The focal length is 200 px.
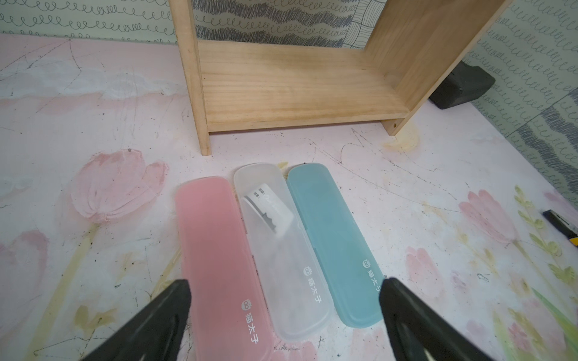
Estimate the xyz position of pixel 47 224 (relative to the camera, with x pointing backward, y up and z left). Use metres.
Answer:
(-0.238, -0.054, 0.280)

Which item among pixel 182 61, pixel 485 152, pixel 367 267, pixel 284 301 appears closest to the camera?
pixel 182 61

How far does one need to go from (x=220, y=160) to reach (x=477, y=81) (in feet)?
2.209

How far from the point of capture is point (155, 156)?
310mm

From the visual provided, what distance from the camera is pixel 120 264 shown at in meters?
0.232

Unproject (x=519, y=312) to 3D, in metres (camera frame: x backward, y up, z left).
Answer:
(-0.295, -0.187, -0.342)

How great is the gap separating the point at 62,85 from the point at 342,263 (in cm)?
52.3

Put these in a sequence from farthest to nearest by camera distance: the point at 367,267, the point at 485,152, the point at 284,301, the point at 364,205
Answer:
1. the point at 485,152
2. the point at 364,205
3. the point at 367,267
4. the point at 284,301

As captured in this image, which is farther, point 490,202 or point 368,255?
point 490,202

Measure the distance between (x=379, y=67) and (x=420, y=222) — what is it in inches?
12.49

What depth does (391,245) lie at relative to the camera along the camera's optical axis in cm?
31.1

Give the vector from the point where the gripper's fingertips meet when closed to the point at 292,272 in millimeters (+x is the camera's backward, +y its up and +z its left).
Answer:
(-158, -62, -9)

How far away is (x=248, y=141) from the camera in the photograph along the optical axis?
14.17 inches

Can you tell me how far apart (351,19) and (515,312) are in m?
0.664

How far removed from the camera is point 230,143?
13.82 inches

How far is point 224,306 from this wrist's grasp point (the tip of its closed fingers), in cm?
16.2

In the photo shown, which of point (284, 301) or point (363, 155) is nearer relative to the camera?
point (284, 301)

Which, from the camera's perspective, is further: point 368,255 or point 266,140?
point 266,140

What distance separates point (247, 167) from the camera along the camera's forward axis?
1.021 feet

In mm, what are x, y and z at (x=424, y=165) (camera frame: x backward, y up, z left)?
(-419, 20, -288)

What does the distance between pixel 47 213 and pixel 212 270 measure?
8.31 inches

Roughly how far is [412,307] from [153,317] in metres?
0.093

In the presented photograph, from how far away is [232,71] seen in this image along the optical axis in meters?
0.344

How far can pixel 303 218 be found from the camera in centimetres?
28.9

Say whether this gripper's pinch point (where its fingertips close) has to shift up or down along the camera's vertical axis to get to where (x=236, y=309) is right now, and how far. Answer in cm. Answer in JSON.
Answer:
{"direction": "down", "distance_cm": 8.5}

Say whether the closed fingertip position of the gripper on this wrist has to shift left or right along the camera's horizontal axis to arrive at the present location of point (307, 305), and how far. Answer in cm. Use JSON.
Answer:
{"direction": "right", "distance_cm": 2.6}

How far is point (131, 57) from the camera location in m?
0.411
